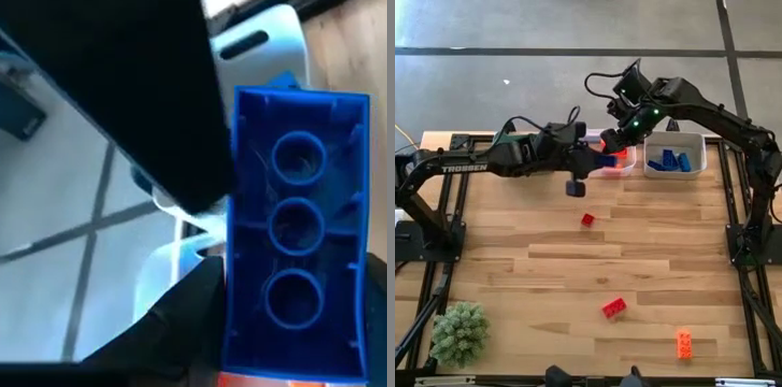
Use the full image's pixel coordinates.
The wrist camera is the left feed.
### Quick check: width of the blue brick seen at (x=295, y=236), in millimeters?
31 mm.

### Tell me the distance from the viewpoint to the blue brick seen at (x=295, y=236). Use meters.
0.102 m.

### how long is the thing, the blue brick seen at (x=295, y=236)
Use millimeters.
64 mm.

